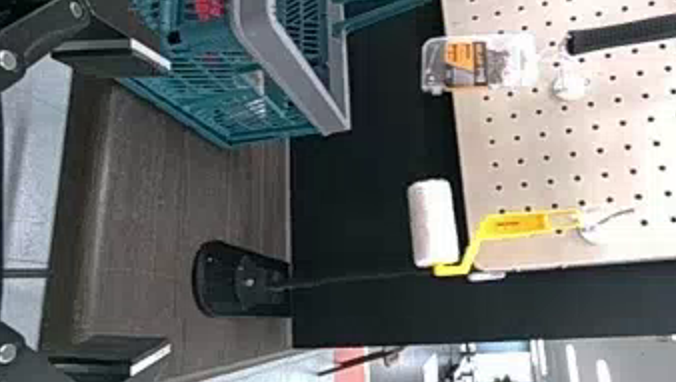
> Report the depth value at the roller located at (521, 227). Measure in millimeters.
407
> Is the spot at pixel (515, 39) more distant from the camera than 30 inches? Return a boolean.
False
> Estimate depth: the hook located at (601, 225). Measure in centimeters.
45.2
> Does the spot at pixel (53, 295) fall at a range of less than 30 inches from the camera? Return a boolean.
True
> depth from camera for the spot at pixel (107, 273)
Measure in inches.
13.5
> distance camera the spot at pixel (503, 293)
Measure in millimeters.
537
